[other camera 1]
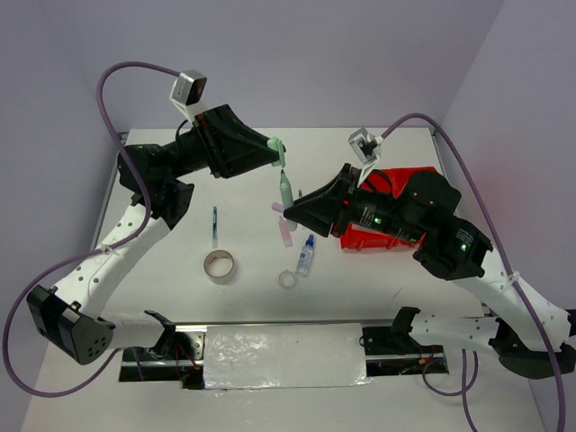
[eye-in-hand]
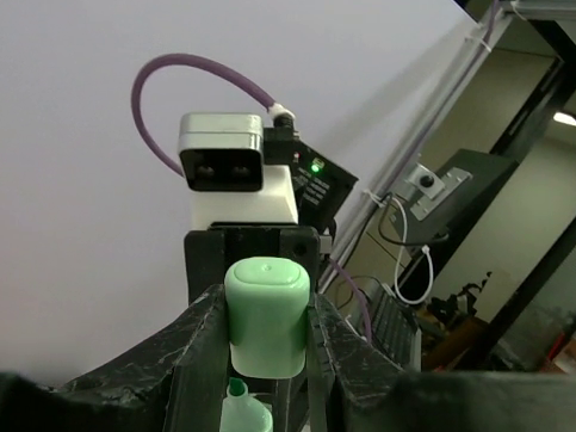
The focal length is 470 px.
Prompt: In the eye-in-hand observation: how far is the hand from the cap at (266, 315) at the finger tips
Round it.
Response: ~1 in

